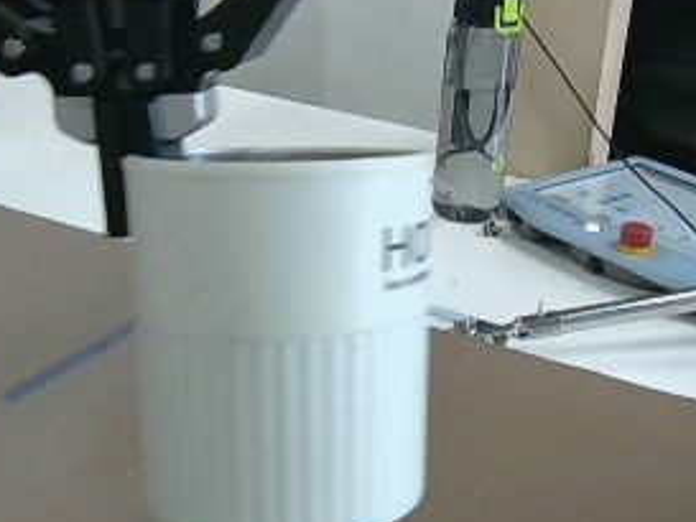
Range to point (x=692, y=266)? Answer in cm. ~97 cm
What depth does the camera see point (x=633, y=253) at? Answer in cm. ~100 cm
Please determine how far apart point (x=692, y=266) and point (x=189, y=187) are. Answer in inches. ~32 in
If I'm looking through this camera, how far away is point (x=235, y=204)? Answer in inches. ~9 in
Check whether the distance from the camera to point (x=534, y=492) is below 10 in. no
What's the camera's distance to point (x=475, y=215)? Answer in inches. ~44 in
